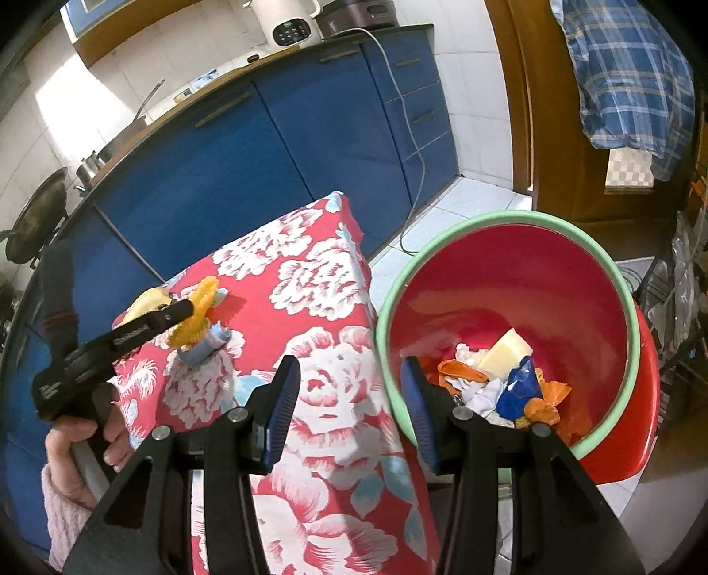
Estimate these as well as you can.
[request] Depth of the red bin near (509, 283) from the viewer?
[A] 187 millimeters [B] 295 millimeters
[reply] B
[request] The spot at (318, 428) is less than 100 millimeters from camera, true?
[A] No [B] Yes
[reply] A
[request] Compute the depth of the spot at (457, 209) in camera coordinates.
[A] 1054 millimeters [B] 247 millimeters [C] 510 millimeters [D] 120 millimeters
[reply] A
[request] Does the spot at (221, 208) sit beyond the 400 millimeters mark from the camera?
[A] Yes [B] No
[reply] A
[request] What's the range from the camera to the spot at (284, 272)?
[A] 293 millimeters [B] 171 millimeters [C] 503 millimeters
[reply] A
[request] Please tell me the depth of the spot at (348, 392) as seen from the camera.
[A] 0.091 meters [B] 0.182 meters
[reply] B
